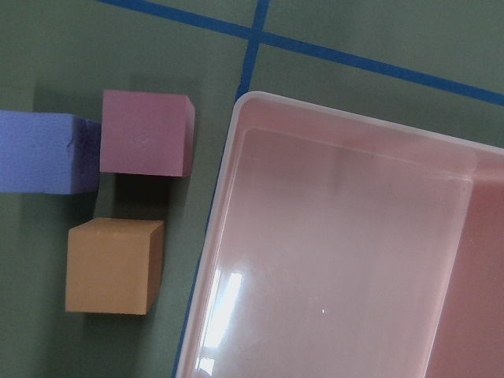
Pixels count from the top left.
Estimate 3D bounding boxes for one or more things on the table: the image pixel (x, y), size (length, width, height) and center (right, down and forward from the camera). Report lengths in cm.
- orange cube: [114, 265], [6.4, 6.3, 6.2], [-10.7, 5.9, 30.1] cm

